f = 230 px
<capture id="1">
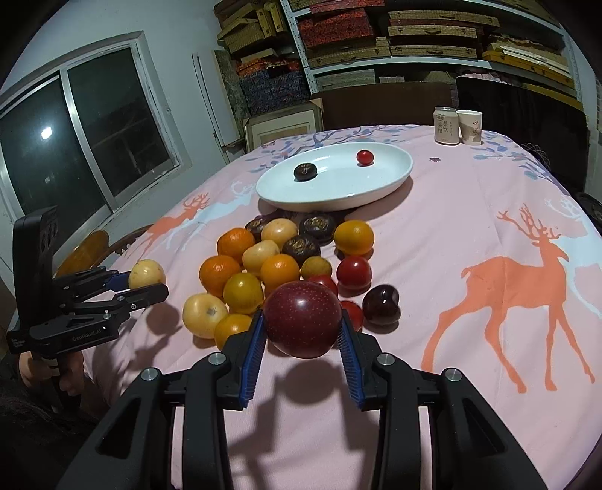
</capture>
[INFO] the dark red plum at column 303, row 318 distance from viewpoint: 3.9 inches
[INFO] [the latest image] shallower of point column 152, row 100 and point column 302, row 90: Point column 152, row 100
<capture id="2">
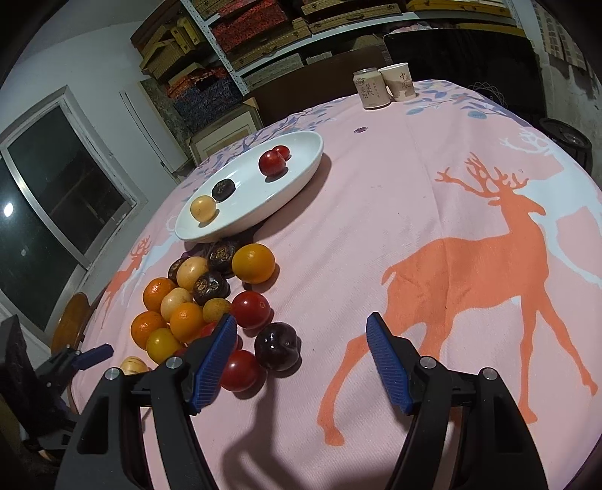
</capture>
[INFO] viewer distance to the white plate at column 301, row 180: 9.6 inches
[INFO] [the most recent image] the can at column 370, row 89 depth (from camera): 14.9 inches
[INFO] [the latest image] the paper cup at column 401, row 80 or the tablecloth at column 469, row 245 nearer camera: The tablecloth
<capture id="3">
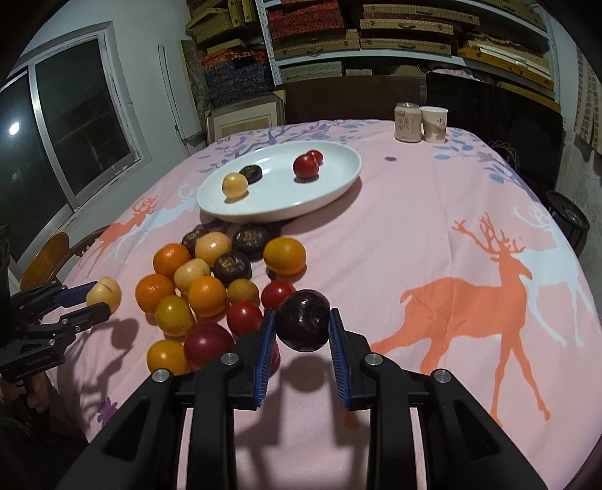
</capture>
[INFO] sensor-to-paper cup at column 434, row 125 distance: 15.9 inches
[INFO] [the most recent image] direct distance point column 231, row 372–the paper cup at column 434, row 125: 22.7 inches
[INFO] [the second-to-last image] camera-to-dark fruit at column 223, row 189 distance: 13.9 inches
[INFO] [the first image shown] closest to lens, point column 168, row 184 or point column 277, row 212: Point column 277, row 212
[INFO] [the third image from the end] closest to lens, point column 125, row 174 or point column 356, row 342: Point column 356, row 342
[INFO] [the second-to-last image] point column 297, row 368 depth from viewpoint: 5.4 inches
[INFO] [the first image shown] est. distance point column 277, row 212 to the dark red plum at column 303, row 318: 10.6 inches
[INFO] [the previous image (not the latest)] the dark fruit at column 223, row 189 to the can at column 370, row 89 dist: 14.3 inches
